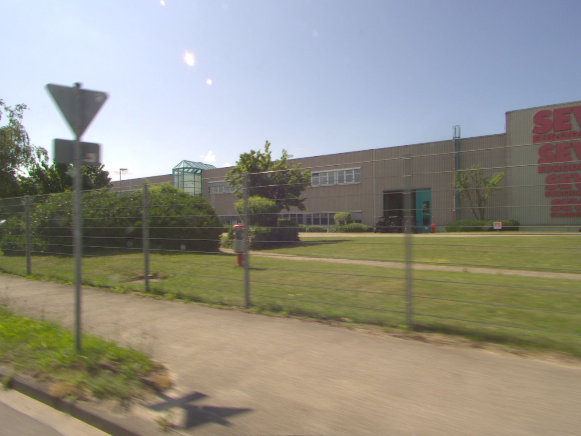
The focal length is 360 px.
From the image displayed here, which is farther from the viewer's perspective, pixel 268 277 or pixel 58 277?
pixel 58 277

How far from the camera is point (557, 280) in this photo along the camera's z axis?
7.00 metres

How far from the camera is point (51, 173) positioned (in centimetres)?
3655

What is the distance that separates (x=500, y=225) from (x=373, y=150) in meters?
17.8

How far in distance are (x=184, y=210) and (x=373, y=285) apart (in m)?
8.55

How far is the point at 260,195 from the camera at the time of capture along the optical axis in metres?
21.1

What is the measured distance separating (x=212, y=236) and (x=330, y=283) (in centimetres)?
727

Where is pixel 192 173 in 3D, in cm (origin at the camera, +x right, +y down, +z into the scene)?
(-1793, -790, 6548)

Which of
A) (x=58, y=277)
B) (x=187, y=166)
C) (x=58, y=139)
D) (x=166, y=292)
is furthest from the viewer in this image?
(x=187, y=166)

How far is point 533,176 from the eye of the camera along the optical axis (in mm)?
36495

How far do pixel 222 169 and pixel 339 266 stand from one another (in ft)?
170

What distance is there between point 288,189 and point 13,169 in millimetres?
15975

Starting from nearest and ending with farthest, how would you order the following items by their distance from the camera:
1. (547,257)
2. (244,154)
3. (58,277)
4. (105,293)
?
(105,293) → (58,277) → (547,257) → (244,154)

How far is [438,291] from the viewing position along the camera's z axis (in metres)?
5.72

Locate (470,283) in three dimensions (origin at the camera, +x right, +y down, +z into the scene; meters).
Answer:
(3.10, 1.09, 6.12)

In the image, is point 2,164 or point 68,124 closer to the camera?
point 68,124

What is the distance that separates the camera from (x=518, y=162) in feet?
122

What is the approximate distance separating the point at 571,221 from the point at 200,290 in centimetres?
4059

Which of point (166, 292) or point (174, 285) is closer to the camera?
point (166, 292)

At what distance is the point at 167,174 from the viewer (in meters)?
66.1

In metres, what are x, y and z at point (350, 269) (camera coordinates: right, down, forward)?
(1.45, 1.20, 8.55)

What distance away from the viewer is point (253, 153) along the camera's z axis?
66.0 ft

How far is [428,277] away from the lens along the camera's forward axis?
6.98 m
